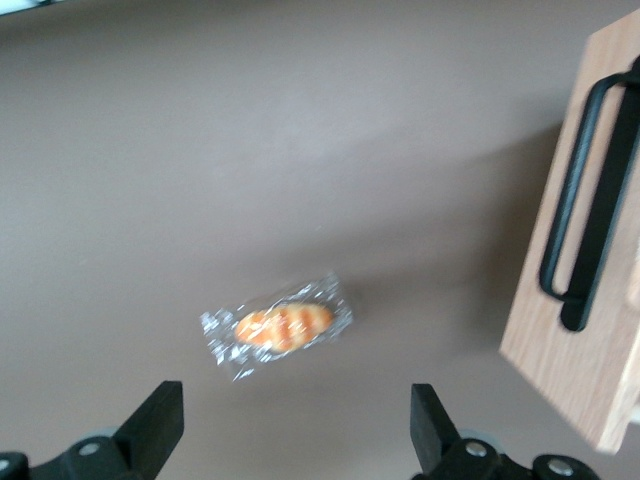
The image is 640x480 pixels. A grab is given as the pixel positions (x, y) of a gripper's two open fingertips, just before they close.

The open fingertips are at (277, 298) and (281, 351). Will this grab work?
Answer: Yes

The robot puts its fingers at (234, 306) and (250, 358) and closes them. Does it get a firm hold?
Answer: No

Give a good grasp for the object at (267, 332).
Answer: [[281, 295], [293, 354]]

